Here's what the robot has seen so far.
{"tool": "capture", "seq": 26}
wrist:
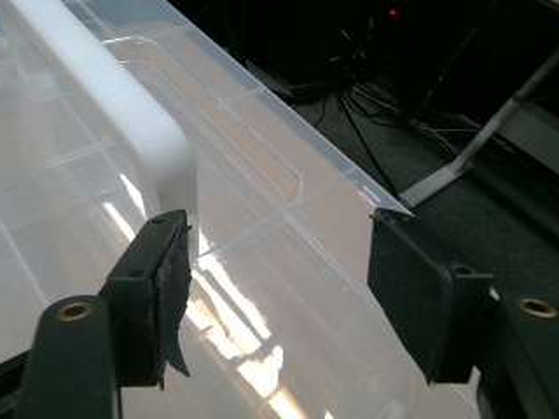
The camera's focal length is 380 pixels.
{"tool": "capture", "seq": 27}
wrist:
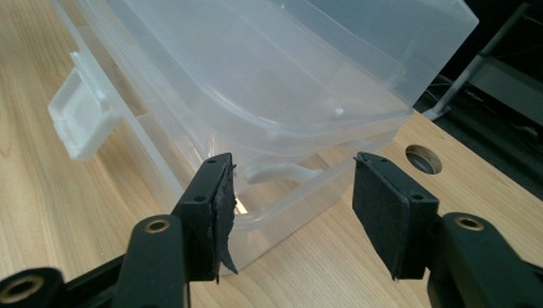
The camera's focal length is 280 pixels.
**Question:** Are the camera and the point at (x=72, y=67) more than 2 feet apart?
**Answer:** no

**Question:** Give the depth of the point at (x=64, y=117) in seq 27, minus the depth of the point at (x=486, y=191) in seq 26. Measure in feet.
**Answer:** -4.6 feet

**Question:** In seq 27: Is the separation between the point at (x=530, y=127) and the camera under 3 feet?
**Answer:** no

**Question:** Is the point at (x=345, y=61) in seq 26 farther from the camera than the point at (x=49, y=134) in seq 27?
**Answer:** yes

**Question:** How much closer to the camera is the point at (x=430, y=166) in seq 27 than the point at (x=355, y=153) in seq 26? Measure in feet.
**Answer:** 4.0 feet

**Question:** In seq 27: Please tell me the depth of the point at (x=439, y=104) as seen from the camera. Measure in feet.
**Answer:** 5.0 feet

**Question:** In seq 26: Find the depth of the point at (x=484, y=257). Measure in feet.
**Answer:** 4.6 feet

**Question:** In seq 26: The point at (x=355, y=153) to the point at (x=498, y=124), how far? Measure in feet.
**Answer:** 1.7 feet

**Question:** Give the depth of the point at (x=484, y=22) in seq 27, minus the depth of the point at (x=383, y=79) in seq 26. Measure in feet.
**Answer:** -1.7 feet

